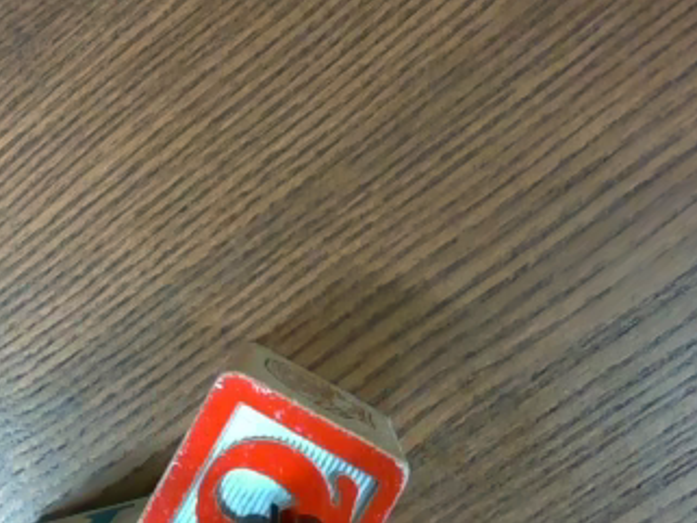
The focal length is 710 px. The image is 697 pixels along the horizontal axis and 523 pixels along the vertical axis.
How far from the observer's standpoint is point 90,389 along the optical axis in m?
0.125

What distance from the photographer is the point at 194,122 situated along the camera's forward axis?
0.125m

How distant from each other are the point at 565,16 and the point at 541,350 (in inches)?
2.30

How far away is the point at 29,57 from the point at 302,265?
0.204 feet

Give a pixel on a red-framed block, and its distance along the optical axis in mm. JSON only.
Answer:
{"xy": [272, 472], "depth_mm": 94}

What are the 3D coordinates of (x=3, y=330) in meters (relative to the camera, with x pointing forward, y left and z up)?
(0.124, 0.064, -0.013)

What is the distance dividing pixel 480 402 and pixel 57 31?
0.101 metres

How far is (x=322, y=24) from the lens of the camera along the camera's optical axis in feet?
0.412

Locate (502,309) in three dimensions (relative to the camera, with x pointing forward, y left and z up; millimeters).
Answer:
(128, -27, -9)

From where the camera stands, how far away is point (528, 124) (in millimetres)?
127

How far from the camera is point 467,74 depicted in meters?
0.127

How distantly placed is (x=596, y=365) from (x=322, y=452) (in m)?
0.059

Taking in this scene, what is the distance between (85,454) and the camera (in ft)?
0.409

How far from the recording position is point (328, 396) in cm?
11.2

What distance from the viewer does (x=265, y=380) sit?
9.7cm
